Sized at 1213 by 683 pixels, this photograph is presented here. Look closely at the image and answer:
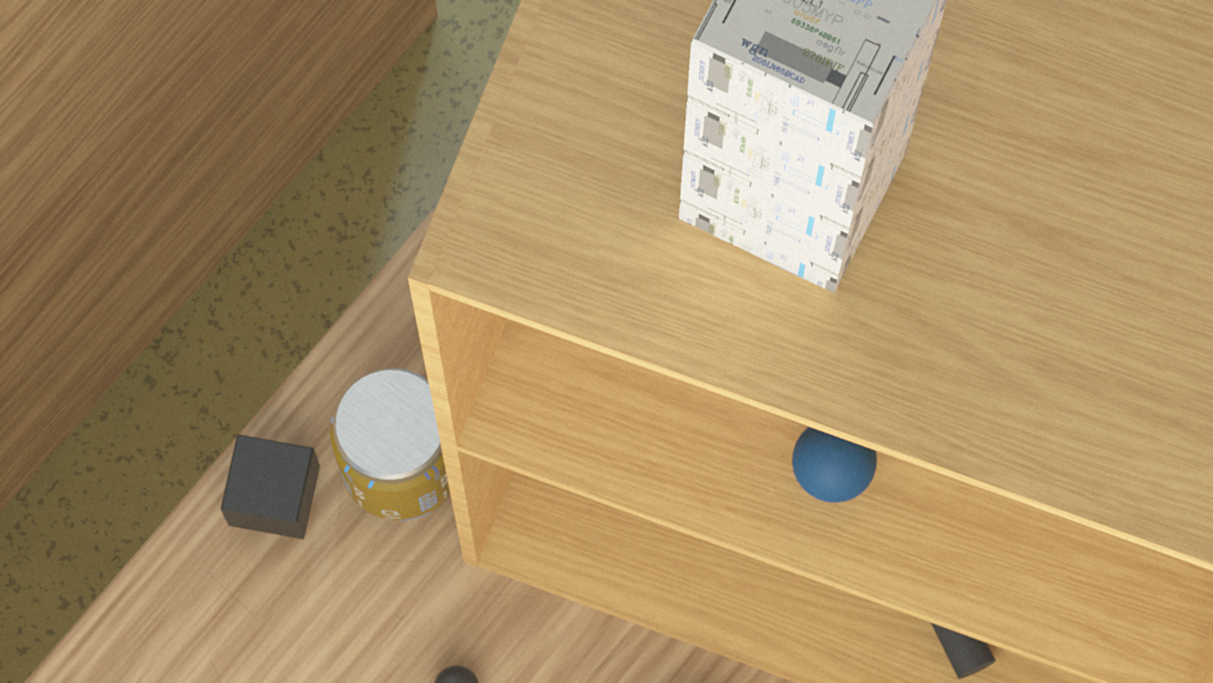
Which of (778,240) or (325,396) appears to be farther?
(325,396)

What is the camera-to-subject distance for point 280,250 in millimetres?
2899

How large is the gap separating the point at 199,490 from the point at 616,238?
2.026 ft

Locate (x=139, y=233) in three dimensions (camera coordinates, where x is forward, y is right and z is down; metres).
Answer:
(2.660, -0.388, -0.090)

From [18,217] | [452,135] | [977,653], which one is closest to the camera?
[977,653]

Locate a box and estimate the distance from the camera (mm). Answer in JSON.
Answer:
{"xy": [801, 123], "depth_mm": 1202}

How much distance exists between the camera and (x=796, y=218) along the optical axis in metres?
1.304

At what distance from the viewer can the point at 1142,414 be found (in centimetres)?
135.4

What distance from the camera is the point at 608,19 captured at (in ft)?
4.605

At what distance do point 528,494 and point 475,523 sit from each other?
0.317ft

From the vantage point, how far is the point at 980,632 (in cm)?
160.9

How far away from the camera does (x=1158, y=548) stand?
1342 millimetres

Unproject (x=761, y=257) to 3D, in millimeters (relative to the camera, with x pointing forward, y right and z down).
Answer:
(1372, 66, -36)

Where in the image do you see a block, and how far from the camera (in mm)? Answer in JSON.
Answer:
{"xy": [270, 486], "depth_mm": 1878}

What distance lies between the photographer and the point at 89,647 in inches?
74.72

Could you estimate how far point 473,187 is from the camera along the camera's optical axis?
138.2 centimetres

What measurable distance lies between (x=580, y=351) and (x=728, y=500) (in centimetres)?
10.9

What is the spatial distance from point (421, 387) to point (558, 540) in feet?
0.452
